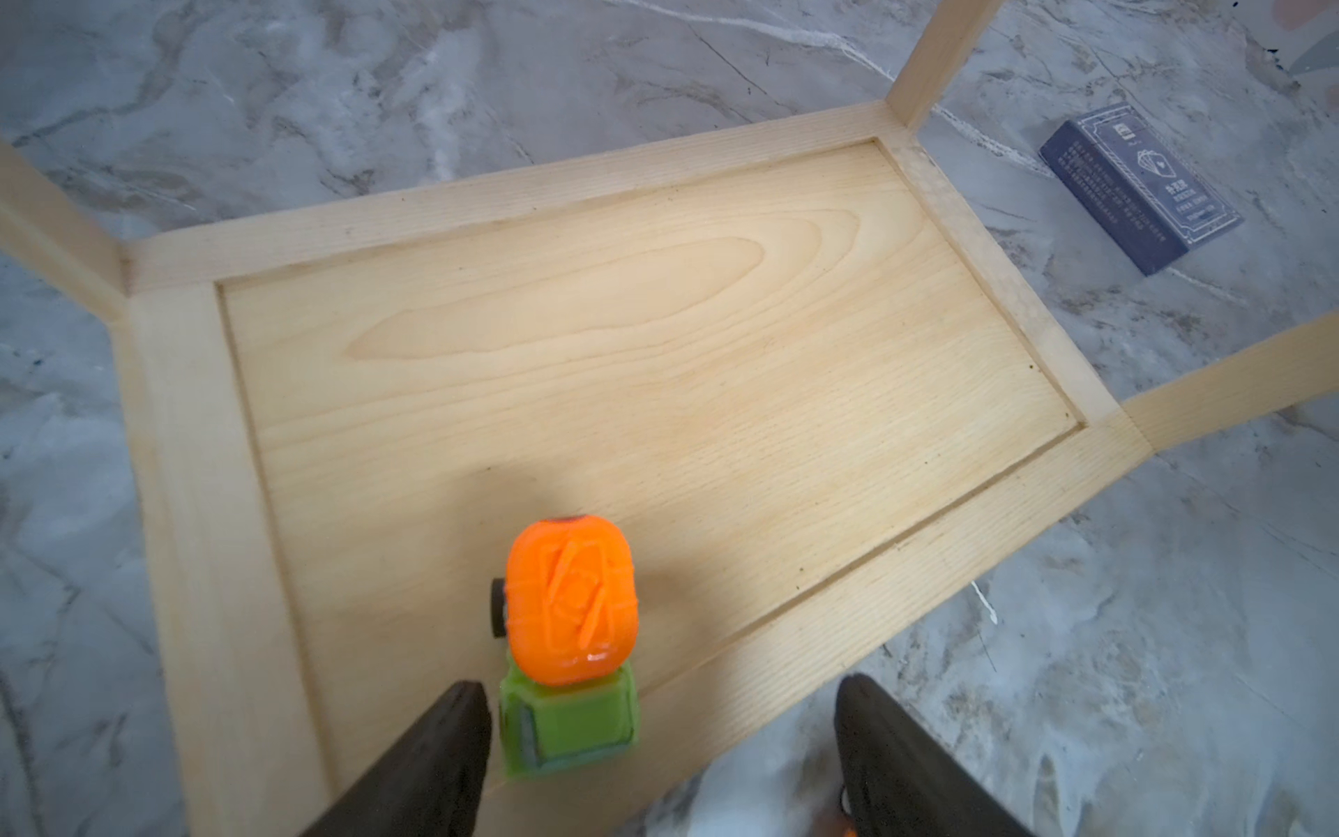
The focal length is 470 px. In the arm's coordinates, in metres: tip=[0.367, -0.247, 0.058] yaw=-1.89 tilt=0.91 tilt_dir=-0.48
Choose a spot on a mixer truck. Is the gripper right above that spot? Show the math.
Mixer truck: pixel (568, 623)
Where the gripper would land: (640, 693)
Offset right in the image ≈ -0.019 m
Offset up in the image ≈ 0.013 m
Image right, in the arm's axes = (cos(yaw), sin(yaw)) = (cos(-1.89), sin(-1.89)) = (-0.314, -0.949)
Image up, in the arm's axes = (-sin(yaw), cos(yaw)) = (0.949, -0.314)
Move = offset right · image right + offset up · image up = -0.019 · (-0.314, -0.949) + 0.013 · (0.949, -0.314) = (0.018, 0.014) m
New position = tip + move = (0.367, -0.247) + (0.018, 0.014) = (0.385, -0.233) m
Distance to move = √(0.018² + 0.014²) = 0.023 m
Lined up (within 0.02 m)? 0.023 ≥ 0.02, so no
